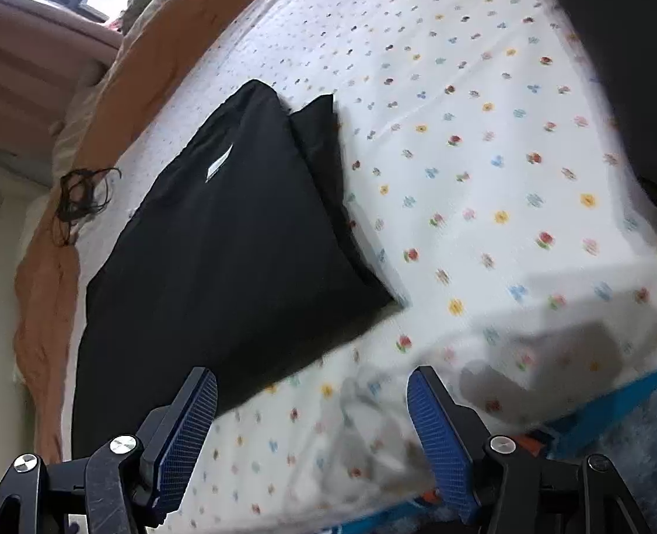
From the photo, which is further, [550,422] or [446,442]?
[550,422]

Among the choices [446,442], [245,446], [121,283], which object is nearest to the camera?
[446,442]

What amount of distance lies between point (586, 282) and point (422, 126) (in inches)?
5.16

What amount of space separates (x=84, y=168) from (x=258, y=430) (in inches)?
35.52

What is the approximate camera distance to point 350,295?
0.17 m

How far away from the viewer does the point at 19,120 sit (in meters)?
1.14

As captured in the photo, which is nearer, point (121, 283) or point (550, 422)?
point (550, 422)

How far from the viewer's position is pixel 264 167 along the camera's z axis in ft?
0.79

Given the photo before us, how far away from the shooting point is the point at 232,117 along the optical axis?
33.4 centimetres

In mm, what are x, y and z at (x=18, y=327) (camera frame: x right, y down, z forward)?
(-1063, 194, 886)

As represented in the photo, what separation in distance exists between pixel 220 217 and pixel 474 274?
7.19 inches

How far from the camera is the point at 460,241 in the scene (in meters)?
0.16

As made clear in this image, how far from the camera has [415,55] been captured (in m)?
0.23

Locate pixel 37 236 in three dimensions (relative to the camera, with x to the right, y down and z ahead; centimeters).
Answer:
(-95.0, -11.7, 89.3)

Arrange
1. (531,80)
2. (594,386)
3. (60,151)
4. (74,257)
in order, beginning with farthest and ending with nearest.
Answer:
(60,151) > (74,257) > (531,80) > (594,386)

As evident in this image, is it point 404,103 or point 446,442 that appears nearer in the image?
point 446,442

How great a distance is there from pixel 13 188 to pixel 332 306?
6.436 ft

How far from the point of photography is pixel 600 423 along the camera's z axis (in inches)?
4.12

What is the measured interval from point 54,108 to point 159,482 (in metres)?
1.87

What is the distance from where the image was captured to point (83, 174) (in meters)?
0.77

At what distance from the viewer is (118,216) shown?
66.0 cm

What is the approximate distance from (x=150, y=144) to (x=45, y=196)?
3.768 ft

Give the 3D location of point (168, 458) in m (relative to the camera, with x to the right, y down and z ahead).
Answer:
(-0.037, 0.044, 0.069)
